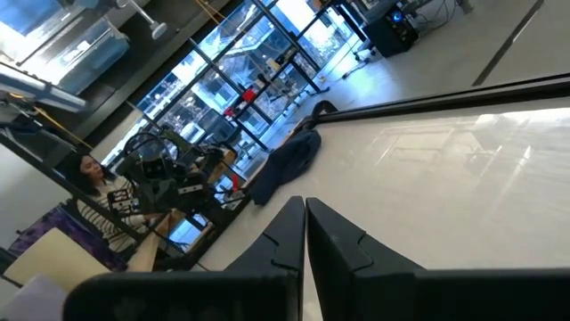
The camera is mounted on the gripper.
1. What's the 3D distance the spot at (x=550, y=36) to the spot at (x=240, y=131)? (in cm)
326.1 cm
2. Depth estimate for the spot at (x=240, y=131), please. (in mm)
4086 mm
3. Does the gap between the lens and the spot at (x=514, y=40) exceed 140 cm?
Yes
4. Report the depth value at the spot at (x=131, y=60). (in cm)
353.2 cm
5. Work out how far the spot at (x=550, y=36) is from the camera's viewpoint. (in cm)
183.0 cm
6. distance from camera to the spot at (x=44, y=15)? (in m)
2.528 m
